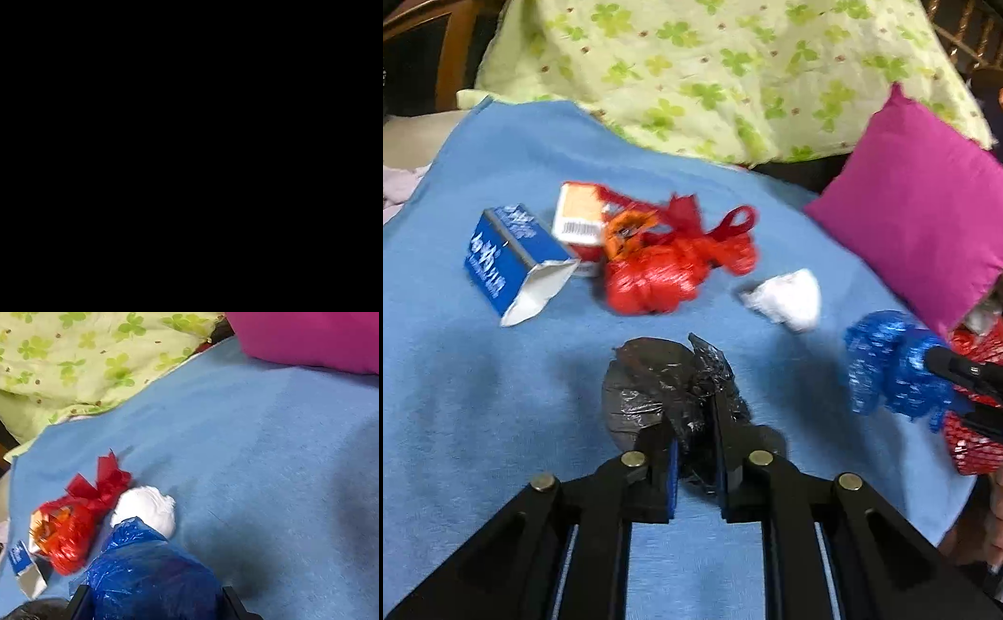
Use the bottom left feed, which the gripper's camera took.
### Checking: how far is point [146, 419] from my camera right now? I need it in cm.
Somewhere near 45.6 centimeters.

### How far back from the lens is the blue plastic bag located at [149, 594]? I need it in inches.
Looks like 3.6 inches.

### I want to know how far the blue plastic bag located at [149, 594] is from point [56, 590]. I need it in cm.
Best guess: 28.4 centimeters.

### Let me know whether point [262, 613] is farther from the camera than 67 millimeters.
yes

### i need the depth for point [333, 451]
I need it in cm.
Looks like 21.3 centimeters.

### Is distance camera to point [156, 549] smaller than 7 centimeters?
no

